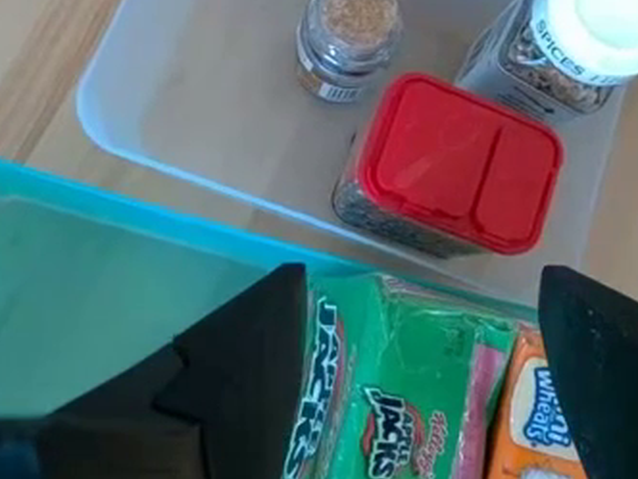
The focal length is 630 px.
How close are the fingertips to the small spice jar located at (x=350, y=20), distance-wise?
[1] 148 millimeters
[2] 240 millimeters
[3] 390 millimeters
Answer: [1]
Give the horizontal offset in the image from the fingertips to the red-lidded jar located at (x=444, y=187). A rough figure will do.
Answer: 14 millimeters right
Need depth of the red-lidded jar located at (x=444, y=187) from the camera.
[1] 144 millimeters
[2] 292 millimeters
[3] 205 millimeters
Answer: [3]
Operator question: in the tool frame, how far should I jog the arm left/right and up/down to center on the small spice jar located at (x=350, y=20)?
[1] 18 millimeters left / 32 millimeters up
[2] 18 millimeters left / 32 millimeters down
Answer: [1]
